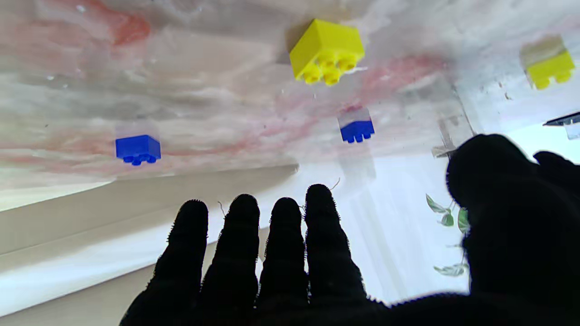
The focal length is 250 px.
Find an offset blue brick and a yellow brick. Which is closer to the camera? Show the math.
Offset blue brick: at (139, 147), depth: about 24.6 cm
Yellow brick: at (327, 53), depth: about 14.2 cm
Compare the depths: 14.2 < 24.6
Closer: yellow brick
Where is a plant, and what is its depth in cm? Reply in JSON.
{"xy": [456, 270], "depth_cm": 70.3}
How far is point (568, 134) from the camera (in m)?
0.890
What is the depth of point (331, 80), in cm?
16.5
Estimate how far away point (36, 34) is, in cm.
11.3
